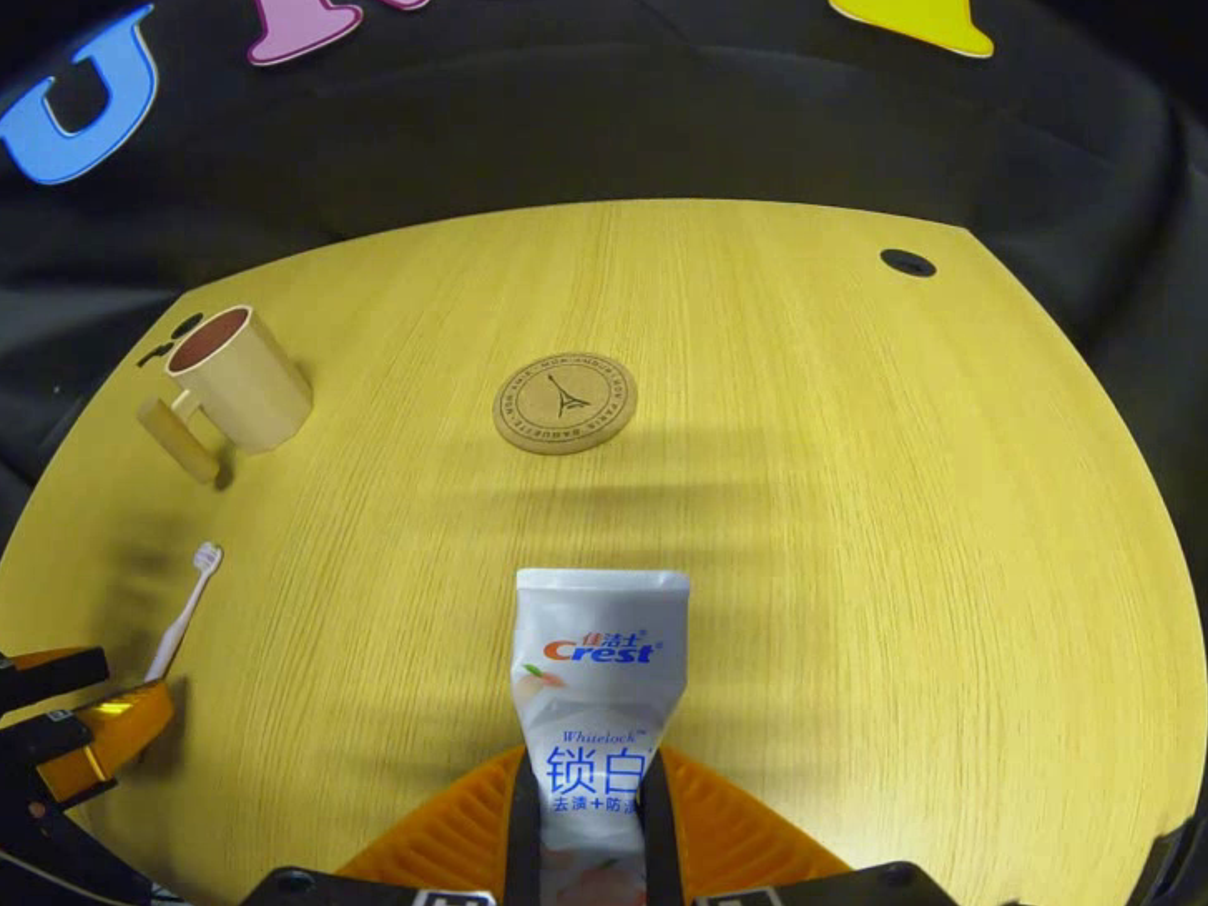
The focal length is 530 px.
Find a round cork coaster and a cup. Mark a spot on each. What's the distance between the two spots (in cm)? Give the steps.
Round cork coaster: pixel (564, 404), depth ≈ 34.2 cm
Cup: pixel (231, 371), depth ≈ 29.0 cm
Difference across the image ≈ 22.7 cm
Depth difference = 34.2 − 29.0 = 5.2 cm
Straight-line distance = √(difference across the image² + depth difference²) = √(22.7² + 5.2²) = 23.3 cm
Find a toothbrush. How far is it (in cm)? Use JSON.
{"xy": [210, 549], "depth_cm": 31.2}
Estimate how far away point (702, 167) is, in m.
0.43
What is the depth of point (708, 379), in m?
0.34
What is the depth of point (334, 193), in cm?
46.1
